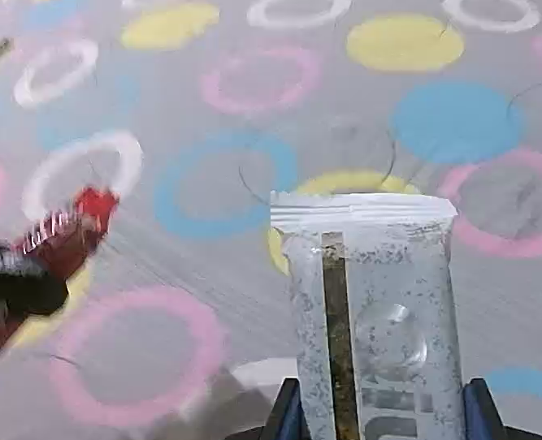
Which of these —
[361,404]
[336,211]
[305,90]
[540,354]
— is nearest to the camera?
[361,404]

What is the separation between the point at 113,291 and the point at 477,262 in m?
0.25

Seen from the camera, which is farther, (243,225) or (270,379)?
(243,225)

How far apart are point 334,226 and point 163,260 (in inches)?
9.12

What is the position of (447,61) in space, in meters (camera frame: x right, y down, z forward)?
(0.159, -0.154, 0.437)

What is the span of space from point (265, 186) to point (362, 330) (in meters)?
0.26

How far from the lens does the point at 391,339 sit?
0.377ft

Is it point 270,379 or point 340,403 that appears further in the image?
point 270,379

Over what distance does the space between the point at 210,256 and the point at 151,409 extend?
11.0cm

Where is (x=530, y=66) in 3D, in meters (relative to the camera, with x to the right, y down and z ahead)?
(0.240, -0.155, 0.420)

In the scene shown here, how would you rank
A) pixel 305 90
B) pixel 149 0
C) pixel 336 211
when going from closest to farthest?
pixel 336 211
pixel 305 90
pixel 149 0

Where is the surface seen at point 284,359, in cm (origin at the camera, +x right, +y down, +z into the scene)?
(0.6, 8.0, 28.3)

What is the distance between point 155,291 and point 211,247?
0.05 meters

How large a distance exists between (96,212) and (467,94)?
0.33 m

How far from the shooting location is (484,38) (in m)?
0.46

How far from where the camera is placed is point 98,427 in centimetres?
27.6

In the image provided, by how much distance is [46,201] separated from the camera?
404 mm

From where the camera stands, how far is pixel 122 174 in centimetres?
40.4

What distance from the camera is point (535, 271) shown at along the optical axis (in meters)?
0.29

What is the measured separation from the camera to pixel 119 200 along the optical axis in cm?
38.7

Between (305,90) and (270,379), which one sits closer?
(270,379)

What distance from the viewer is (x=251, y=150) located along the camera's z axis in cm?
39.6

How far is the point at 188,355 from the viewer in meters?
0.29
